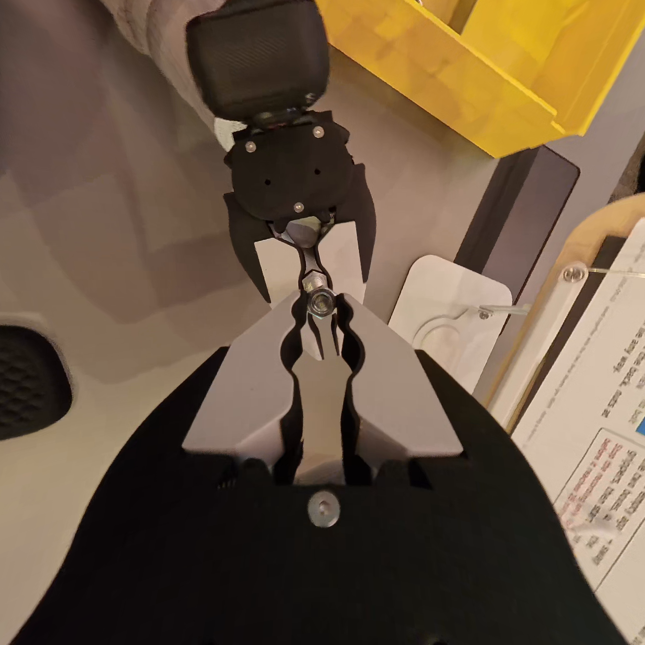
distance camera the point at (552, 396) 20.4 centimeters
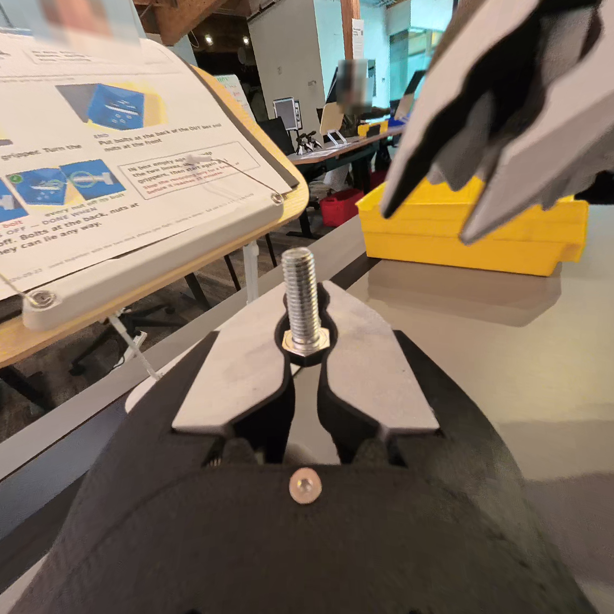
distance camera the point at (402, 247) 43.9 centimeters
